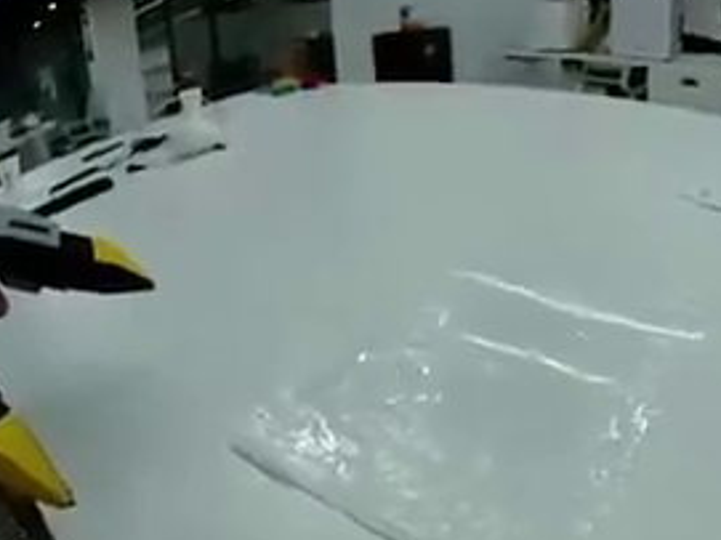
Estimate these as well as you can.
The additional distance from the camera to the point at column 41, row 179, beyond the point at column 184, row 528, is 88.1cm.
The camera depth at the point at column 243, row 152 is 86.2cm.
The point at column 685, row 405 is at a depth of 23.6cm.
Straight-line distance, the point at column 685, row 405 to the point at column 421, row 238: 26.2cm.
Weighing the point at column 674, row 530 against the point at column 421, row 238 for camera distance, the nearer is the point at column 674, row 530.
The camera's distance to the point at column 655, row 38 comes out to 196.4cm.
The direct distance between the point at column 655, row 38 and the point at column 243, row 152 works out to 191.9cm.
